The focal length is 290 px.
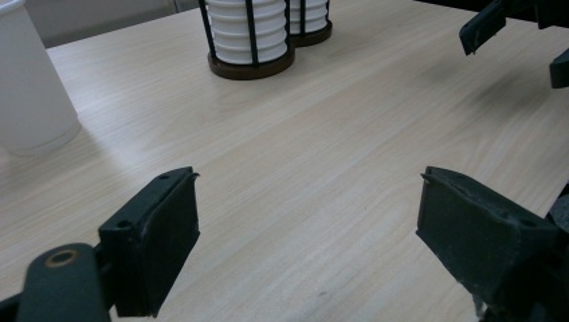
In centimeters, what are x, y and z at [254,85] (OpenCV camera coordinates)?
(-3.3, -8.3, 31.8)

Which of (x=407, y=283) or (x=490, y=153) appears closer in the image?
(x=407, y=283)

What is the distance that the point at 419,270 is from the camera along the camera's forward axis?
0.516ft

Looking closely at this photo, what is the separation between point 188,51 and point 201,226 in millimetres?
297

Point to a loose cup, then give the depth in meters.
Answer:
[31, 86], 0.221 meters

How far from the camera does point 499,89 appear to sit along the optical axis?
0.930 ft

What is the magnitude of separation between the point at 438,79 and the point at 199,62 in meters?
0.28

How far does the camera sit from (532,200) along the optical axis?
18.8cm

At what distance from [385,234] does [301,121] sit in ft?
0.42

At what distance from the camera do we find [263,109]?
0.28m

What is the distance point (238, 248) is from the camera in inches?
6.83

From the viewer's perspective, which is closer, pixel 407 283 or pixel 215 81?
pixel 407 283

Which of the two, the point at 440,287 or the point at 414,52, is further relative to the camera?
the point at 414,52

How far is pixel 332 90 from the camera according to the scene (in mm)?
301

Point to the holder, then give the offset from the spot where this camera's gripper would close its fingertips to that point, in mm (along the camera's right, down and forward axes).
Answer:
(252, 39), offset (-42, -133, 186)

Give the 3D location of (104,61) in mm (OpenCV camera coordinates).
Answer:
(-248, -138, 397)

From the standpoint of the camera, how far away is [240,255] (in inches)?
6.69

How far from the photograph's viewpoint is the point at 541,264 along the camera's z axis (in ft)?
0.20

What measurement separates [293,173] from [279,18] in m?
0.19
